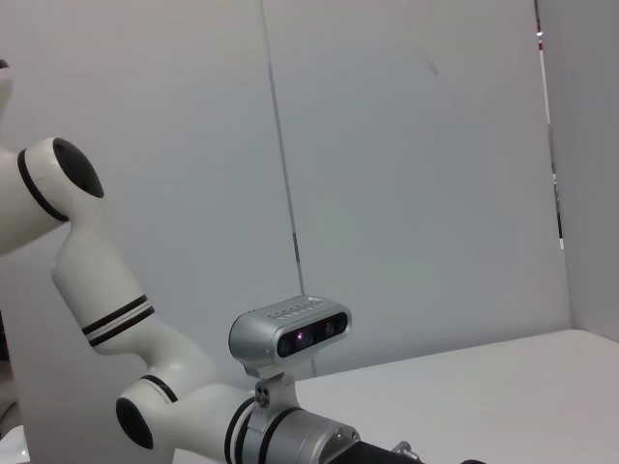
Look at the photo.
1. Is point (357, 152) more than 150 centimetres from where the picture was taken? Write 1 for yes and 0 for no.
0
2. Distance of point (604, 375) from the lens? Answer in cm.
roughly 74.4 centimetres
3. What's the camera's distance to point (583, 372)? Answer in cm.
roughly 76.4 centimetres
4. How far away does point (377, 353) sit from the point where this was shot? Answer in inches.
roughly 35.7 inches
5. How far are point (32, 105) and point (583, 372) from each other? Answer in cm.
roughly 80.9 centimetres
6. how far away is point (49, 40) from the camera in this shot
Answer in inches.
roughly 31.1 inches
